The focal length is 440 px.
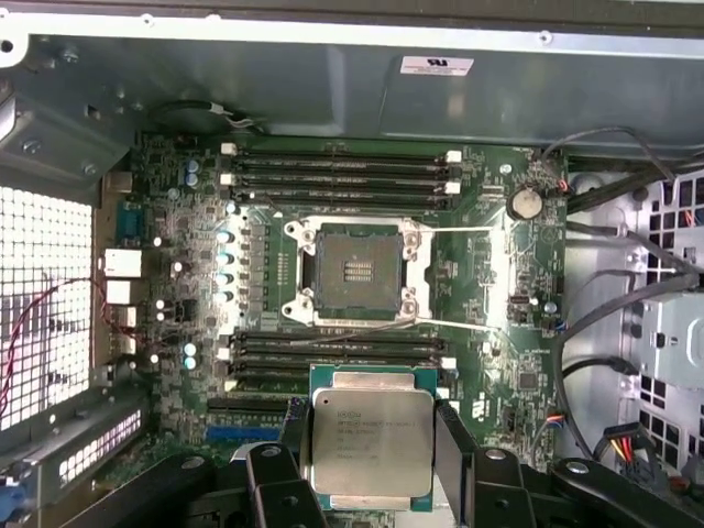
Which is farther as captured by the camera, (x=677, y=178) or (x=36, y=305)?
(x=677, y=178)

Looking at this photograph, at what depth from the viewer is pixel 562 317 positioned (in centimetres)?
29.5

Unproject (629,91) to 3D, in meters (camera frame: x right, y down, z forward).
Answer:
(0.136, -0.088, 0.210)

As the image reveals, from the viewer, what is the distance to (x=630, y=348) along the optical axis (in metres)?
0.315

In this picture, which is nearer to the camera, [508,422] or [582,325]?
[582,325]

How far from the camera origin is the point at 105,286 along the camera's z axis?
0.274 m

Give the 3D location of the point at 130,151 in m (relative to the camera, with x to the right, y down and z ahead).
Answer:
(-0.149, -0.082, 0.294)

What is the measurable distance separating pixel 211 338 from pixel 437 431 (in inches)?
7.93

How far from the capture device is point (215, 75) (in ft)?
0.704

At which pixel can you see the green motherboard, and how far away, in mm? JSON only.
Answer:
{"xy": [484, 287], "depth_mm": 303}

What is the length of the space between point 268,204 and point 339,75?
11.7 centimetres

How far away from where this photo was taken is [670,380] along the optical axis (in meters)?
0.222

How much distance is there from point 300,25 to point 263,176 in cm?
15.6

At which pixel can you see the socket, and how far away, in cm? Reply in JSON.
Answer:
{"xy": [358, 271], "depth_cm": 30.0}

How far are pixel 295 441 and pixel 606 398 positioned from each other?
0.288 m

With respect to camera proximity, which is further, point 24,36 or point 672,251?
point 672,251

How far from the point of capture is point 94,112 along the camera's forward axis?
0.215 meters

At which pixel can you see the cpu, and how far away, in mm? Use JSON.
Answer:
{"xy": [369, 439], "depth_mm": 152}

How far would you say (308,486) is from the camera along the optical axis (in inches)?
3.50

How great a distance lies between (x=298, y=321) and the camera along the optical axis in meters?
0.302
